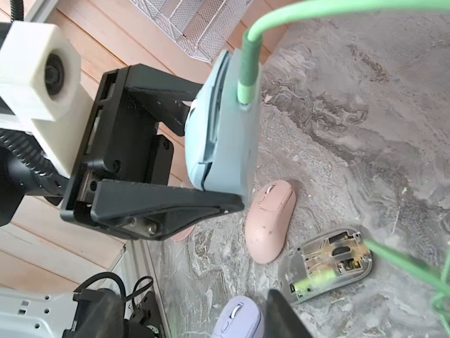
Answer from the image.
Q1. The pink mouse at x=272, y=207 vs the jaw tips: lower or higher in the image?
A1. higher

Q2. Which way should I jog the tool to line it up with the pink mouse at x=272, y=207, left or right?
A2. right

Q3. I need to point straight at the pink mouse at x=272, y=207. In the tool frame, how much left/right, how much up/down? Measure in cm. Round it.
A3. right by 10 centimeters; down by 17 centimeters

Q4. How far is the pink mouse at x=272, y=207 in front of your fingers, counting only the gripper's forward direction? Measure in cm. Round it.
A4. 26 centimeters

